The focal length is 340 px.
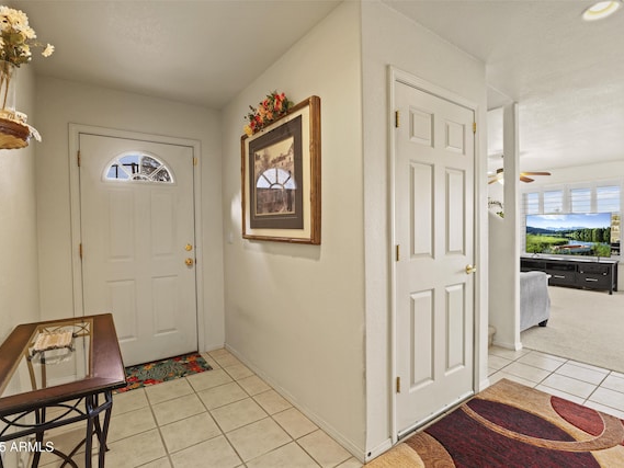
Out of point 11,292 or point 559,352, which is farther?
point 559,352

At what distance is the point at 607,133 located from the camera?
4.34m

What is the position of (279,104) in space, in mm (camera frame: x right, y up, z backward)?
(-224, 898, -2345)

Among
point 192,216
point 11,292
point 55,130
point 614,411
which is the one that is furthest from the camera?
point 192,216

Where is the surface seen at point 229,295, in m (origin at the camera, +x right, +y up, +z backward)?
(-0.83, -0.63, -3.46)

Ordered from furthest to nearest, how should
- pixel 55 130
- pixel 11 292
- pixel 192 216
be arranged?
pixel 192 216 → pixel 55 130 → pixel 11 292

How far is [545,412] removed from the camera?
2.19m

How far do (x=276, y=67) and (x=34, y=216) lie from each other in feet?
7.05

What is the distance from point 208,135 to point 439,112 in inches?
91.6

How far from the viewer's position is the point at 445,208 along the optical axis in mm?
2206

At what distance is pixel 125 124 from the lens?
3085 millimetres

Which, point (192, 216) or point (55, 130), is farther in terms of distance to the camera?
point (192, 216)

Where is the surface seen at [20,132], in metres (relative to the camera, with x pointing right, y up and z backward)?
(-0.99, 0.35, -1.19)

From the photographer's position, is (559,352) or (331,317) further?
(559,352)

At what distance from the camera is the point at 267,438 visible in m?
2.06

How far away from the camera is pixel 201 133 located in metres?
3.46

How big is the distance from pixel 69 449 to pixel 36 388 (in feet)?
3.82

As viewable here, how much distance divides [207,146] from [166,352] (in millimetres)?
2081

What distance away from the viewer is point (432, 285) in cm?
213

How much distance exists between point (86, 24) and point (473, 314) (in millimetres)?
3155

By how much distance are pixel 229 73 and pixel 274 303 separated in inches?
73.2

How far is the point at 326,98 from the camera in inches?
79.6

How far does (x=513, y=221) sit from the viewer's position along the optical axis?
3.25m
